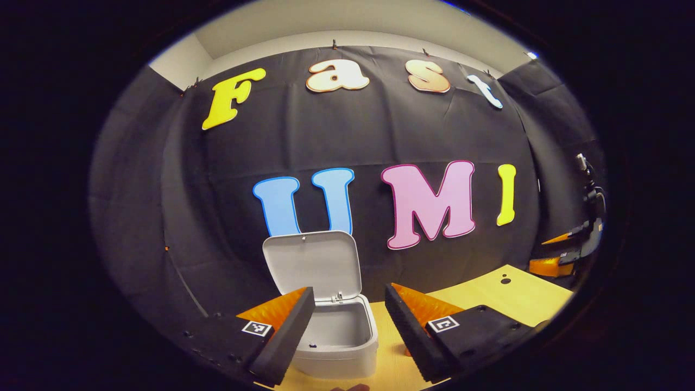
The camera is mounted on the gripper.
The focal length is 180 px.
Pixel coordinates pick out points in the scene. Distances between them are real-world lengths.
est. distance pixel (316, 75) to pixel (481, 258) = 112.0 centimetres
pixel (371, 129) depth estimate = 52.4 centimetres
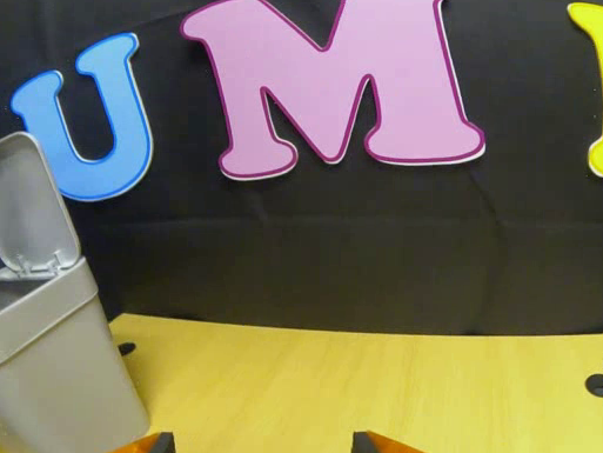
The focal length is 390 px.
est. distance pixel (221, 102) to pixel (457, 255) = 36.7 centimetres
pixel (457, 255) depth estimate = 45.0 centimetres
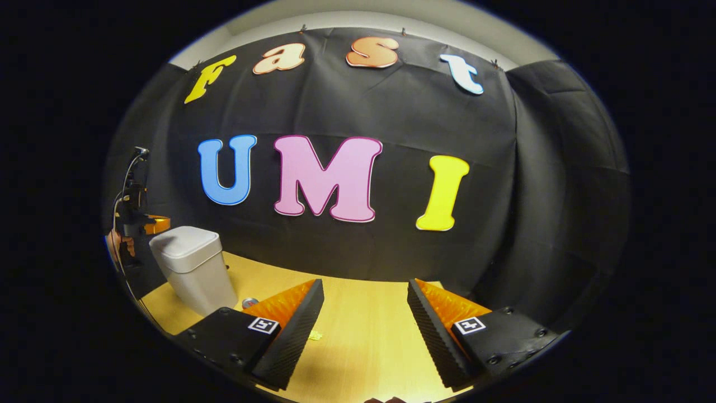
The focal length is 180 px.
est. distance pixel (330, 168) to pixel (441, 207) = 37.1 centimetres
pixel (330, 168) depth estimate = 50.4 centimetres
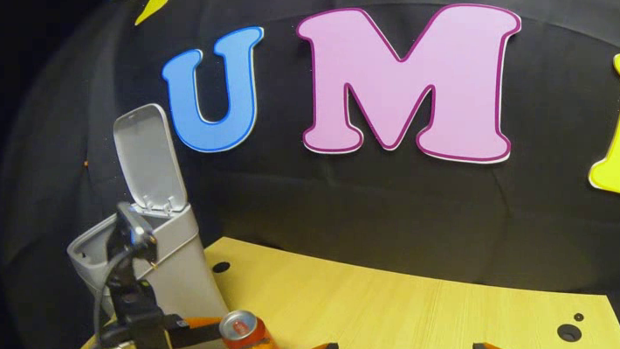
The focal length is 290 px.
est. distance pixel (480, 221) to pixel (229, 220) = 58.1 centimetres
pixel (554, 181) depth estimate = 29.4 centimetres
